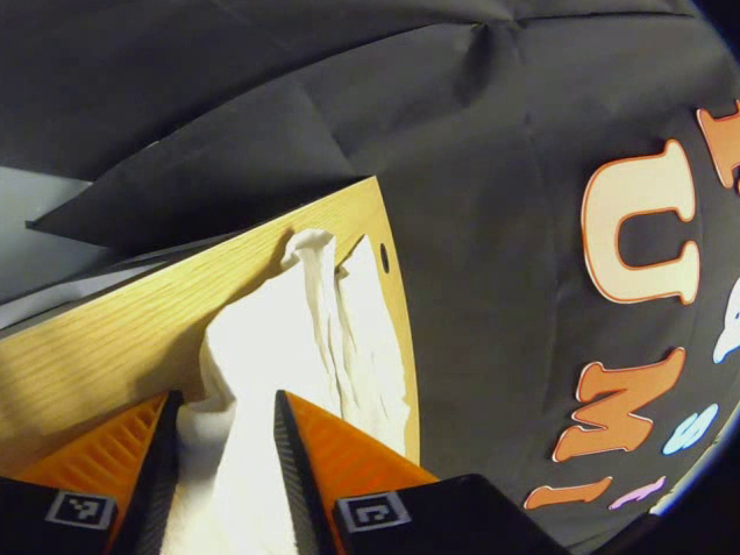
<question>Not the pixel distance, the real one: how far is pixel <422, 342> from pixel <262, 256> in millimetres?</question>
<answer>746</answer>
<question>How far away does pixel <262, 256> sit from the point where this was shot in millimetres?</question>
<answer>235</answer>
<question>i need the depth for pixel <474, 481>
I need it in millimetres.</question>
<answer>85</answer>
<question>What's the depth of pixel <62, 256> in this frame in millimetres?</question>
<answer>699</answer>
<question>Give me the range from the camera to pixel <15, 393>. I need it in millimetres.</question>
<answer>70</answer>
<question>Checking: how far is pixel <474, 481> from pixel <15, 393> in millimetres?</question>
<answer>137</answer>
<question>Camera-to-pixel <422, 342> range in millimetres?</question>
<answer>923</answer>
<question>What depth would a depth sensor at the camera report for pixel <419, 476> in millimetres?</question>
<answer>95</answer>
